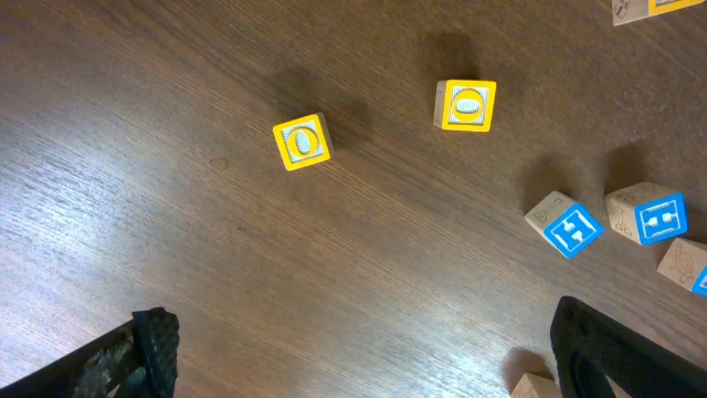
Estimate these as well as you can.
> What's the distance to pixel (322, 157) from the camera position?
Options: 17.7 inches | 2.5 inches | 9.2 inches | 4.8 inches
9.2 inches
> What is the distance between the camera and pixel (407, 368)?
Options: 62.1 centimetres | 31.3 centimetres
31.3 centimetres
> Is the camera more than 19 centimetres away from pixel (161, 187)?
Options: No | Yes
Yes
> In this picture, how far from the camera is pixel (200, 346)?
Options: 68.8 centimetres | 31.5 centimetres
31.5 centimetres
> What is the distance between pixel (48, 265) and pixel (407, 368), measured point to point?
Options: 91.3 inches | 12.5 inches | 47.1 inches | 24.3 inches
12.5 inches
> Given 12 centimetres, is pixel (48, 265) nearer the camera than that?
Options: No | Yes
No
